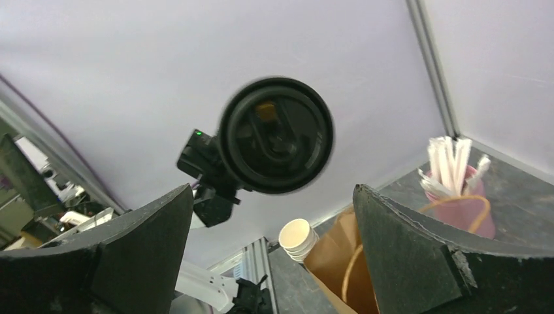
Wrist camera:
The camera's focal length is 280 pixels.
The surface at column 423, row 296 or the surface at column 218, row 219: which one is nearer the camera? Reply in plain English.
=> In this photo, of the surface at column 423, row 296 and the surface at column 218, row 219, the one closer to the camera is the surface at column 423, row 296.
The surface at column 44, row 138 or the surface at column 238, row 228: which one is nearer the camera? Reply in plain English.
=> In this photo, of the surface at column 44, row 138 and the surface at column 238, row 228, the one closer to the camera is the surface at column 44, row 138.
The surface at column 297, row 235 or the surface at column 363, row 153: which one is nearer the camera? Reply in plain English.
=> In this photo, of the surface at column 297, row 235 and the surface at column 363, row 153, the one closer to the camera is the surface at column 297, row 235.
Can you estimate how far the surface at column 363, row 153 is from the surface at column 44, row 138? No need to be exact. Reply in plain English.
=> Going straight from the surface at column 44, row 138 to the surface at column 363, row 153 covers 90 centimetres.
Is the separation between the surface at column 96, row 33 and the camera under 150 centimetres? Write 1 for yes and 0 for no.
=> 1
In the actual world, the surface at column 218, row 219 is how far from the surface at column 238, row 228? No need to be exact. Reply in plain English.
=> The vector from the surface at column 218, row 219 to the surface at column 238, row 228 has a length of 53 centimetres.
Can you estimate how far the surface at column 96, row 33 is from the surface at column 423, row 296? No need to be exact. Reply in plain English.
=> From the surface at column 423, row 296 to the surface at column 96, row 33 it is 82 centimetres.
